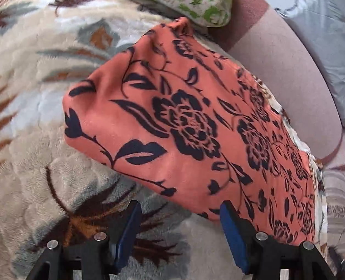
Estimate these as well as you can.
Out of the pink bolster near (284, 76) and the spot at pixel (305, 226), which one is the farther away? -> The pink bolster near (284, 76)
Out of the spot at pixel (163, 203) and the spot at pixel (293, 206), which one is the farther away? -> The spot at pixel (293, 206)
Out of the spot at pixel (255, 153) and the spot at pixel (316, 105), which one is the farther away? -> The spot at pixel (316, 105)
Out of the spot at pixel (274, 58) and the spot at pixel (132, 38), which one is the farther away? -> The spot at pixel (274, 58)
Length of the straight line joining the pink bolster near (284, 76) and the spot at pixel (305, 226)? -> ~408 millimeters
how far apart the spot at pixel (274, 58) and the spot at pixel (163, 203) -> ~476 millimeters
